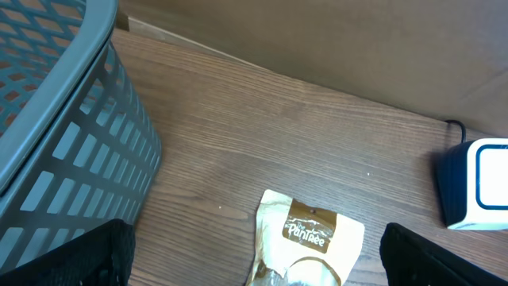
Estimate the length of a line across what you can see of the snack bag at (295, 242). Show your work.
Real size ≈ 14.8 cm
Edge pixels: (255, 237), (359, 252)
Size in the image = √((359 - 255)² + (252 - 237)²) = 105 px
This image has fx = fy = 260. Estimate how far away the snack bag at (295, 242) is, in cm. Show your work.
Distance = focal length · real size / size in the image = 260 · 14.8 / 105 = 36.6 cm
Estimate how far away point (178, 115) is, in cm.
44.4
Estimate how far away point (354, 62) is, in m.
0.409
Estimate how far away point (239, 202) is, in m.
0.394
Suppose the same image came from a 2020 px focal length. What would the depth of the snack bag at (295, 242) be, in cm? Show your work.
Distance = focal length · real size / size in the image = 2020 · 14.8 / 105 = 284.7 cm
